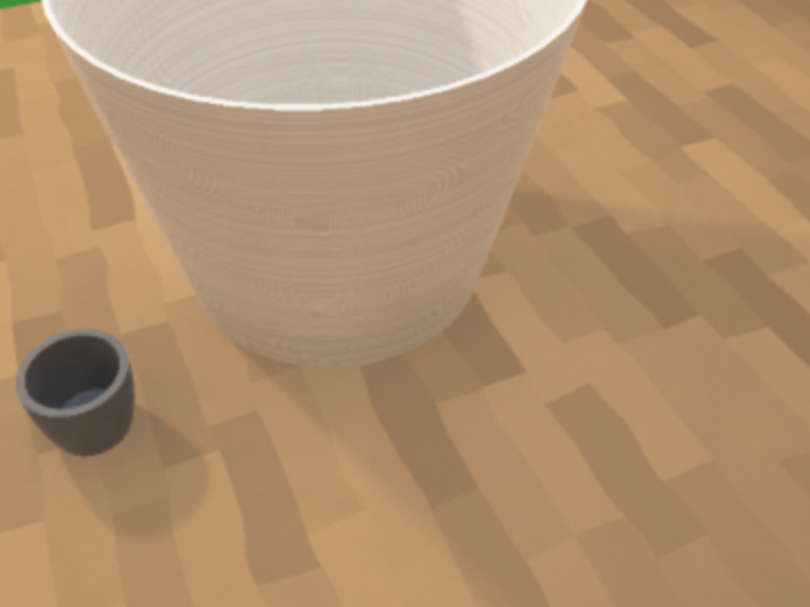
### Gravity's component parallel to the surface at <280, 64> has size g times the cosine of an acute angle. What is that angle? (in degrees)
11

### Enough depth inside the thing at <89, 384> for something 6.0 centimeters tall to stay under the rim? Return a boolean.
false

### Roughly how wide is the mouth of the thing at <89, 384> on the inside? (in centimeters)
4.3

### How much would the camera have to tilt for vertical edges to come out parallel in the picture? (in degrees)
47

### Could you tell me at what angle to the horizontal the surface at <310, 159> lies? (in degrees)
80

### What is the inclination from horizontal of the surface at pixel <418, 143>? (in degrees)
80

